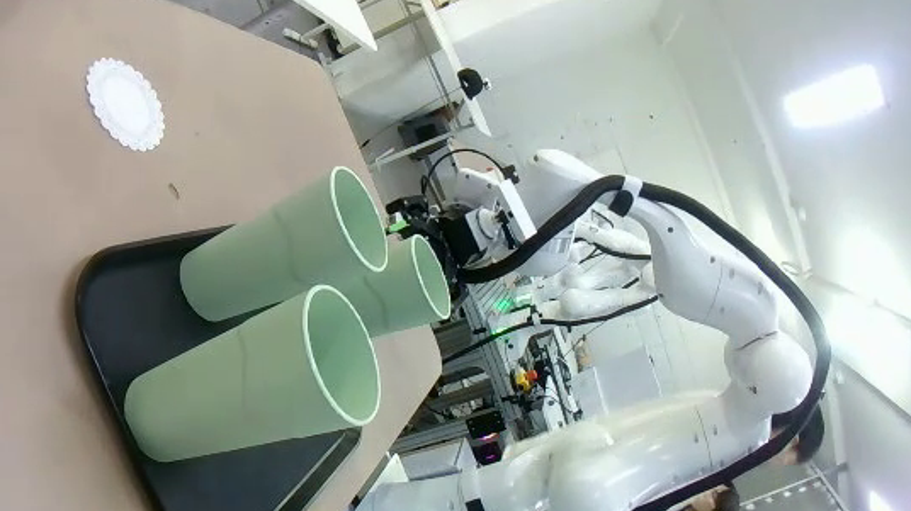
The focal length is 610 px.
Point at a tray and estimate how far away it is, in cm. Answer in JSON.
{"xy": [225, 506], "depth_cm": 44.2}
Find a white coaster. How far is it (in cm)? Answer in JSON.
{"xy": [123, 95], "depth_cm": 45.0}
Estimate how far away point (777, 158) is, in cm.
325.6
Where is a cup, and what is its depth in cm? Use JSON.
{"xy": [322, 236], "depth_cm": 41.8}
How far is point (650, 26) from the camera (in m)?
3.659
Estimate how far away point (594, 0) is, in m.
3.316
